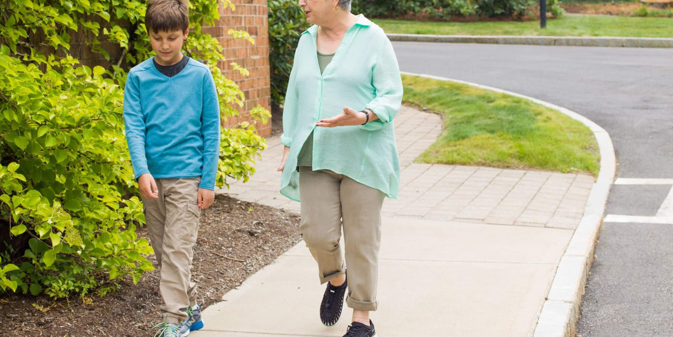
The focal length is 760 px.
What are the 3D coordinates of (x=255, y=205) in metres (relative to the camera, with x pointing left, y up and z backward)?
(0.66, -0.30, -6.16)

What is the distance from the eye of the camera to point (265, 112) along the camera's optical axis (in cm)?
647

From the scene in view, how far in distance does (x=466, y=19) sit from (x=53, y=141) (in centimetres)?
2320

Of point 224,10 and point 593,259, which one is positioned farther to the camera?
point 224,10

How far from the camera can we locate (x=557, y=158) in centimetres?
791

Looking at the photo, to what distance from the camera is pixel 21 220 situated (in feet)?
12.6

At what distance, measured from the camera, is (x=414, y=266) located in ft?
15.8

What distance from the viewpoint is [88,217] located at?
3.76 meters

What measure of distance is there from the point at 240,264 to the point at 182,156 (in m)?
1.53

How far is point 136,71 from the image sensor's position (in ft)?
11.6

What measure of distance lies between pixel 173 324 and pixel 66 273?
80 cm

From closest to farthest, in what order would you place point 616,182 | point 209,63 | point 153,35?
point 153,35 < point 209,63 < point 616,182

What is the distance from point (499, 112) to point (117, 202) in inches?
265

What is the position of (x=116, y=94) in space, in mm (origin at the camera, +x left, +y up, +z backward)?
(1194, 400, -4106)

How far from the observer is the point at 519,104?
10482 mm

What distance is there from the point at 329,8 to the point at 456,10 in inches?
888

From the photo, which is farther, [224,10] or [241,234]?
[224,10]

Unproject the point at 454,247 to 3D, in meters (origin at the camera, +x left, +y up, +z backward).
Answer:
(-0.81, -0.54, -5.25)

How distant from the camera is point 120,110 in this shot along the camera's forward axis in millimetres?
3787

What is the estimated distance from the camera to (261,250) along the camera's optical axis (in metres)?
5.16

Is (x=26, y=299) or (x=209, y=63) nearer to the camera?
(x=26, y=299)

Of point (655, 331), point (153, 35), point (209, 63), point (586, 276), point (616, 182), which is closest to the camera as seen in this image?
point (153, 35)

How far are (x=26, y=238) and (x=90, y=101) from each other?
3.34 feet
